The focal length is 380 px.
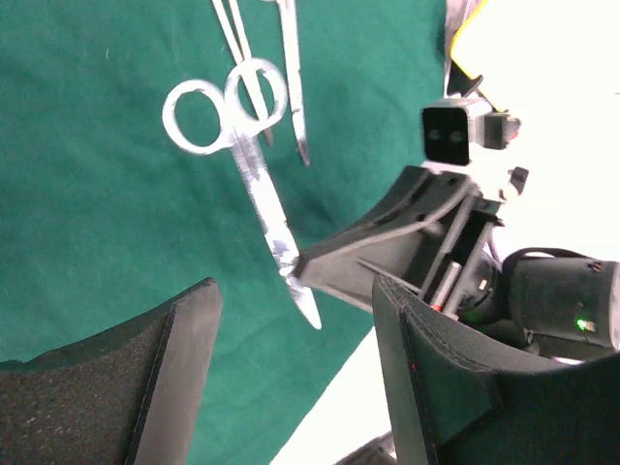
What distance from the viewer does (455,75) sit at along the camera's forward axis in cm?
42.1

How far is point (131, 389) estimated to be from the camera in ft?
0.248

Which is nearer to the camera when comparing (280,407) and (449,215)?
(449,215)

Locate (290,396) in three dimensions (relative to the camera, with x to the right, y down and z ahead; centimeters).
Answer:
(-2.3, 15.5, 36.8)

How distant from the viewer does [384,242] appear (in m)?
0.219

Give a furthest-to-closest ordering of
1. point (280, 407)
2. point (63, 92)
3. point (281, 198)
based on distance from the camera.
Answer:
point (280, 407), point (281, 198), point (63, 92)

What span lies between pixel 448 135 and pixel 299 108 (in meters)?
0.105

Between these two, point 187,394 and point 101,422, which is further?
point 187,394

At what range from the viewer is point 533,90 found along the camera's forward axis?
537 millimetres

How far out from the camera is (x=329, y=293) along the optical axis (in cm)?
20.3

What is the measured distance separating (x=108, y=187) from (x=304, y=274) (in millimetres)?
105

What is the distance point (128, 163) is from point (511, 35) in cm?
40.7

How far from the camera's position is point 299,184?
28.9 centimetres

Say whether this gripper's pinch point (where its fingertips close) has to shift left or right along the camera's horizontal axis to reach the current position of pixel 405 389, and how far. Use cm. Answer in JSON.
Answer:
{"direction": "right", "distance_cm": 3.2}

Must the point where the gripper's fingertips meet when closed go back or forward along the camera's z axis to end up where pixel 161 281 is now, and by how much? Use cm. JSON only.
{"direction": "forward", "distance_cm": 7.2}

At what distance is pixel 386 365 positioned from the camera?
0.124m

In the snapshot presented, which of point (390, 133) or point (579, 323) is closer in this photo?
point (579, 323)

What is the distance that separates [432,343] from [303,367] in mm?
311

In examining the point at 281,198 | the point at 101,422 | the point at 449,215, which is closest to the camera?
the point at 101,422

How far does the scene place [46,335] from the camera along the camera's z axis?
0.181m

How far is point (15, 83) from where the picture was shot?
146mm

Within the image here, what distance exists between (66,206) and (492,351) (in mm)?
181

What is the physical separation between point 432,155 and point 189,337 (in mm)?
229

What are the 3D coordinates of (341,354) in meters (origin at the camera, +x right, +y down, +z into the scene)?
(0.031, 0.131, 0.426)

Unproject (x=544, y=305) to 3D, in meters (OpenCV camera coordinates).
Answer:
(0.154, 0.045, 0.250)

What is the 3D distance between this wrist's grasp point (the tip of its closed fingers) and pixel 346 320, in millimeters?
274

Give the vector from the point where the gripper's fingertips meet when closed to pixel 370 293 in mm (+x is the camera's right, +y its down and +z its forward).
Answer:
(40, 14, 73)
